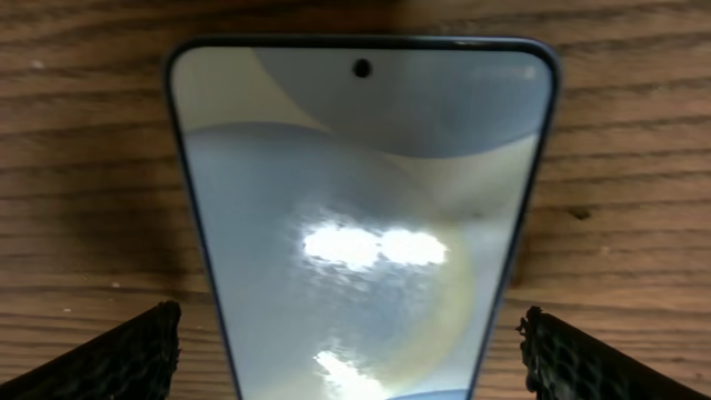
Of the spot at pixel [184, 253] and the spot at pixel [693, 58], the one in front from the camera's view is the spot at pixel [693, 58].
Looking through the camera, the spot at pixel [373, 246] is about 10 cm away.
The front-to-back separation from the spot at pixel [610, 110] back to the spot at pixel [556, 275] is 2 cm.
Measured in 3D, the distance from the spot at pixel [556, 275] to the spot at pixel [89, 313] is 14 cm.
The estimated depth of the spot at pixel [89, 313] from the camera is 11 cm.
